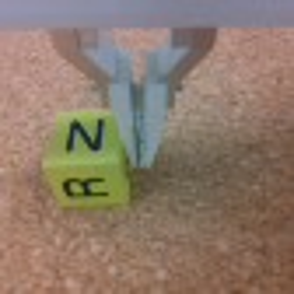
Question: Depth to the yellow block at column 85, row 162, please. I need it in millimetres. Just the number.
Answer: 171

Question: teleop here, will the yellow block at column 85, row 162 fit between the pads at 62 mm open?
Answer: Yes.

